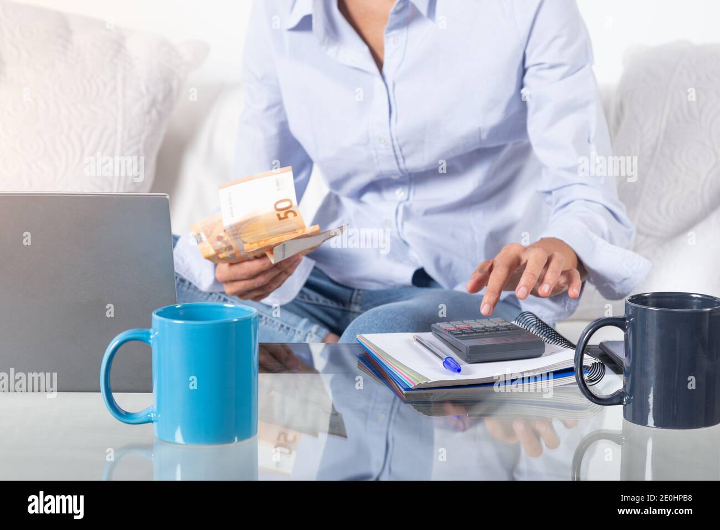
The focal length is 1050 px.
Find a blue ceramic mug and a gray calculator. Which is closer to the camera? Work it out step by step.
Blue ceramic mug: pixel (196, 373), depth ≈ 79.9 cm
Gray calculator: pixel (488, 340), depth ≈ 97.4 cm
Comparison: 79.9 < 97.4
Closer to the camera: blue ceramic mug
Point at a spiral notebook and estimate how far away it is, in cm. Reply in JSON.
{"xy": [472, 376], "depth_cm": 92.9}
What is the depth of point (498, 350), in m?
0.96
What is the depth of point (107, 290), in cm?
90.8
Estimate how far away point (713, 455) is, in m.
0.81
